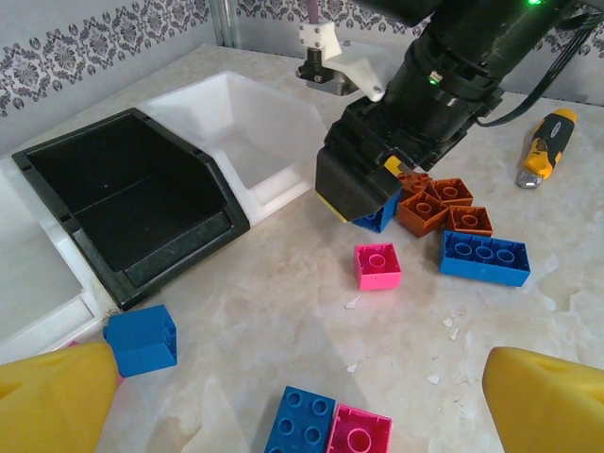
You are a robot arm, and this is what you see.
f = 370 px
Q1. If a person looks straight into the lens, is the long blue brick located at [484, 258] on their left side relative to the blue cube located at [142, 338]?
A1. yes

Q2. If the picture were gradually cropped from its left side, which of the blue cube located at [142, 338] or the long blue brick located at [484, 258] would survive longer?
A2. the long blue brick

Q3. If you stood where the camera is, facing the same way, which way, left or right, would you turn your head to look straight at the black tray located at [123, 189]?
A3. left

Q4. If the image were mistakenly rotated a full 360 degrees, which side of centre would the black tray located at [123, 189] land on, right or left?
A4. left

